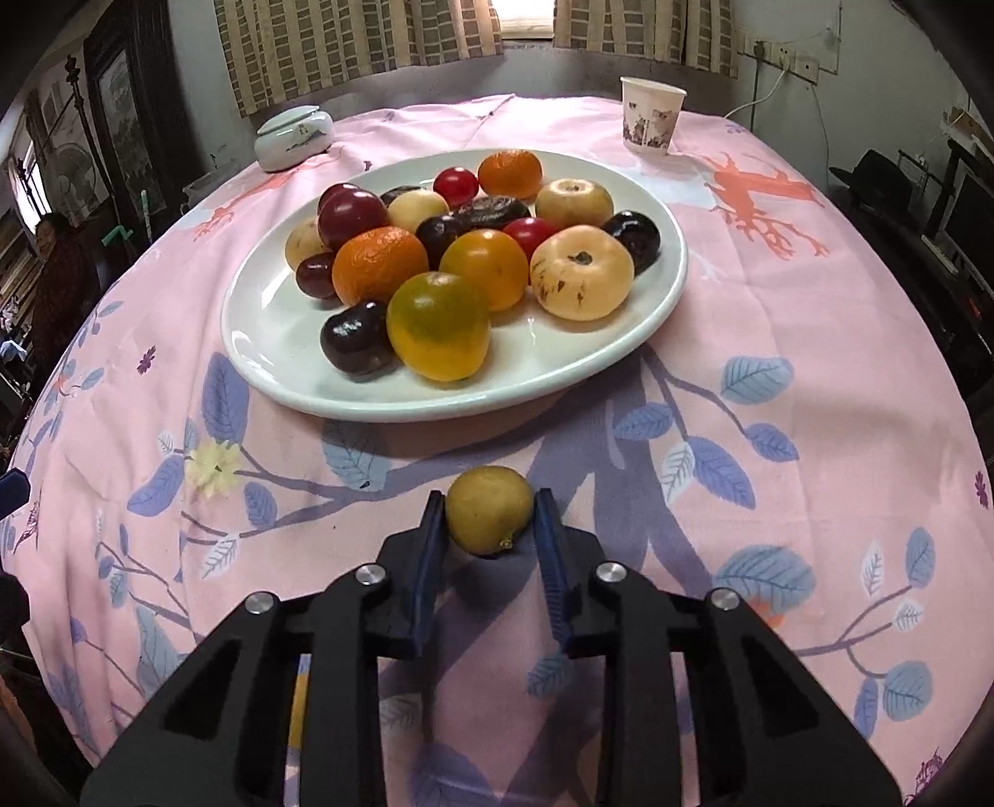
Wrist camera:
### Suppose a robot drags the white plate @ (271, 326) a little to the right. Relative to the image, is that toward the centre or away from the centre?
toward the centre

### In the camera's view, should the gripper head left or right to get from the yellow fruit @ (436, 315) to the dark cherry @ (637, 231)?
right

### Were the yellow fruit @ (436, 315) swapped with the dark cherry @ (637, 231), would the yellow fruit @ (436, 315) move toward the left side of the frame?
no

### Should a rope on the white plate @ (271, 326) be pulled rightwards to centre it in the frame?
yes

